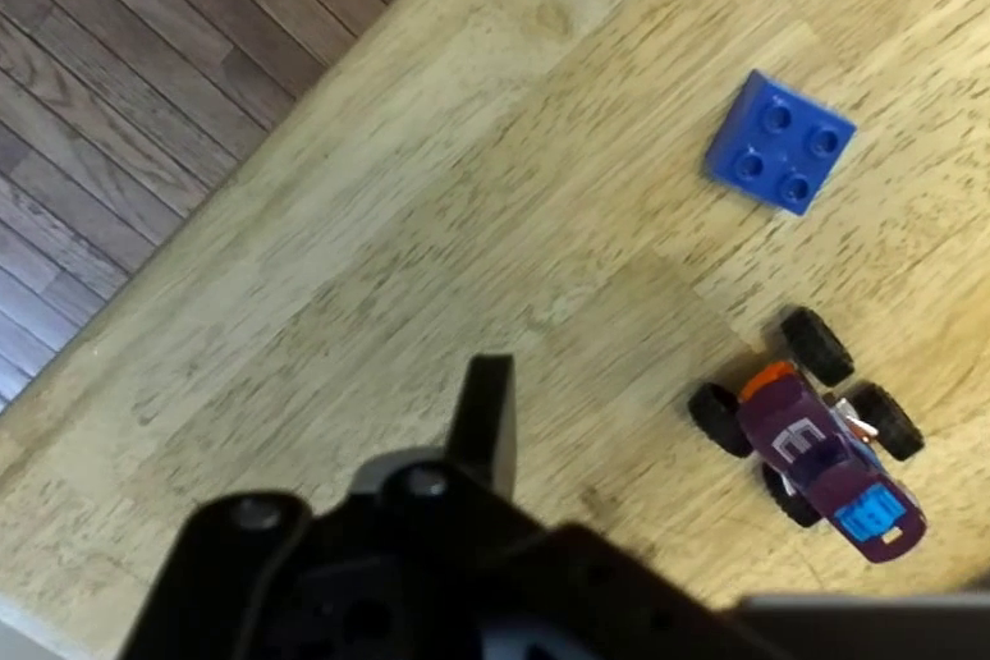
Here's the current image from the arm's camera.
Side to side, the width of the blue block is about 3.6 centimetres.
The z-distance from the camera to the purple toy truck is 29.5 centimetres.
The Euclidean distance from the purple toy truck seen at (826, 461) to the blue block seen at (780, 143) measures 10.0 centimetres.
